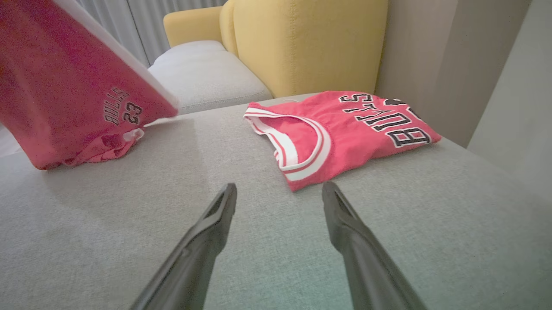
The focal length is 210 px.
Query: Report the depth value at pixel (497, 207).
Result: roughly 20.1 centimeters
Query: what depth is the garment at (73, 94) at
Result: roughly 24.7 centimeters
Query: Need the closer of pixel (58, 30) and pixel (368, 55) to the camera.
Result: pixel (58, 30)
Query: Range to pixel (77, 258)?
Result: roughly 17.8 centimeters
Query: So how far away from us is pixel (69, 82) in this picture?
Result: roughly 23.8 centimeters
